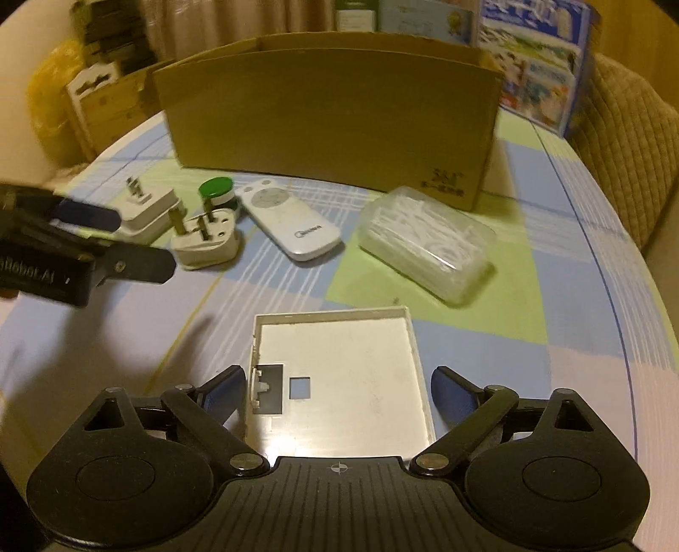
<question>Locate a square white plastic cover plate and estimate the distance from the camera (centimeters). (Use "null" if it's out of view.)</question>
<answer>(x=343, y=374), 14.4 centimetres</answer>
